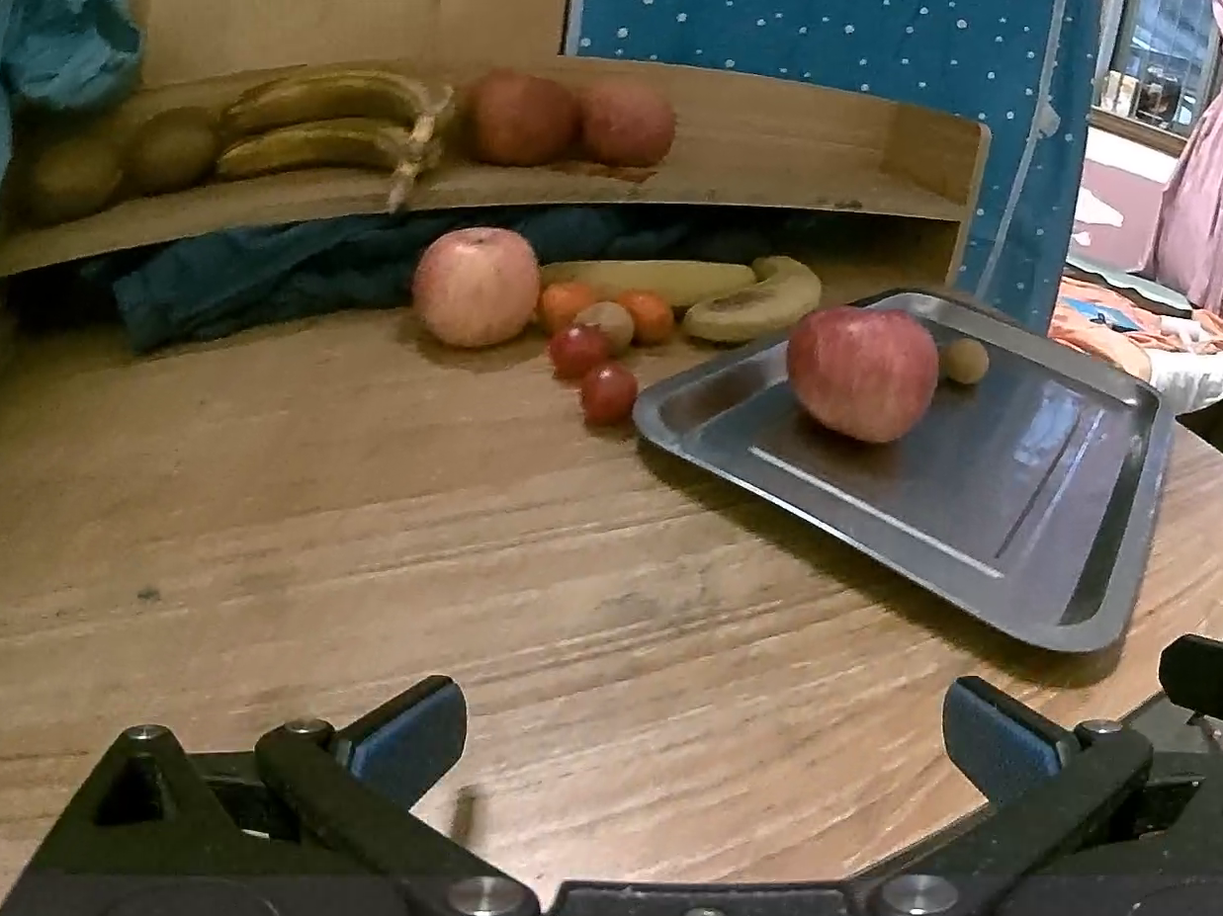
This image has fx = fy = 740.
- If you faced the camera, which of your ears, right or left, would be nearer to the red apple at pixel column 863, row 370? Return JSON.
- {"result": "left"}
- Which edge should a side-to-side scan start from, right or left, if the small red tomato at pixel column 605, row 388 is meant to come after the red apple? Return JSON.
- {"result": "right"}
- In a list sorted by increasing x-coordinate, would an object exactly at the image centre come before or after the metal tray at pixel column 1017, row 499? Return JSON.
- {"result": "before"}
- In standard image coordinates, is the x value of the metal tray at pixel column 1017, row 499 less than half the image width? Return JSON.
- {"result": "no"}
